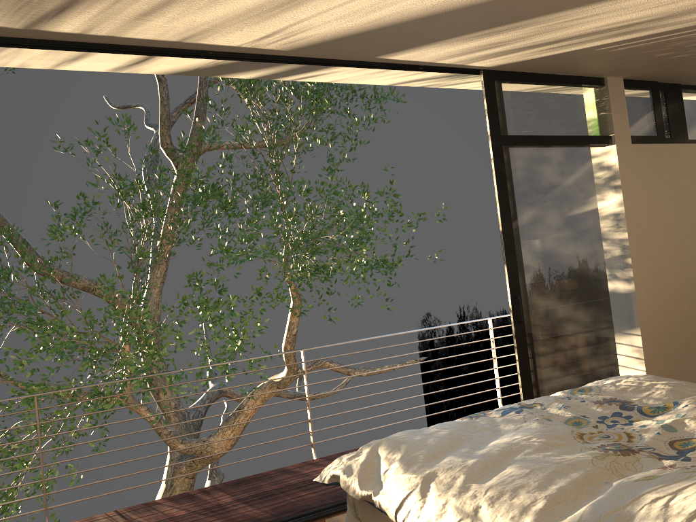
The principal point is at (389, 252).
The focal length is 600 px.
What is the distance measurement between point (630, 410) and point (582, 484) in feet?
2.88

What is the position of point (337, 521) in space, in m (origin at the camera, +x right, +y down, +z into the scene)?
(-0.21, 1.08, 2.42)

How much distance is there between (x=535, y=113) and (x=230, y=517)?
3.13 m

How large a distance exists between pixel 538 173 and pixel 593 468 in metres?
2.61

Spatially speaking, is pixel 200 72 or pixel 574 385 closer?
pixel 200 72

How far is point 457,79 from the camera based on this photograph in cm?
425

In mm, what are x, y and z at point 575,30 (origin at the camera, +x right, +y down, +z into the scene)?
(929, -1107, 3007)

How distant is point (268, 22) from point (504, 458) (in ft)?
6.67

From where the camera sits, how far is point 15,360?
5552 millimetres

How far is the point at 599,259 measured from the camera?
422 cm

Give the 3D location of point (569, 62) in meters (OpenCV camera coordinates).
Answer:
(1.14, -1.20, 3.80)

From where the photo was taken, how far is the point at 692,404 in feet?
7.44

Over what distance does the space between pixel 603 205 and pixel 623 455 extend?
2.76 meters

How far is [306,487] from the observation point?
363 centimetres

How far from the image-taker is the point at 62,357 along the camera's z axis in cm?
547

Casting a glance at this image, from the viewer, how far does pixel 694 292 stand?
15.0ft

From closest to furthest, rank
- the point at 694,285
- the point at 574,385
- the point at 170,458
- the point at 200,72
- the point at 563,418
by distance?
1. the point at 563,418
2. the point at 200,72
3. the point at 574,385
4. the point at 694,285
5. the point at 170,458

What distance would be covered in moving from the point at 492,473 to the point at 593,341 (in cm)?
250

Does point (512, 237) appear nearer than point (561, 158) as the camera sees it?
Yes

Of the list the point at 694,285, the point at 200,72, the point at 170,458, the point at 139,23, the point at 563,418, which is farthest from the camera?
the point at 170,458

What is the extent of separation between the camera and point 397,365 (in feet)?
38.8

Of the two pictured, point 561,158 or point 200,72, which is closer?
point 200,72

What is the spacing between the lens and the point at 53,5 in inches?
90.7
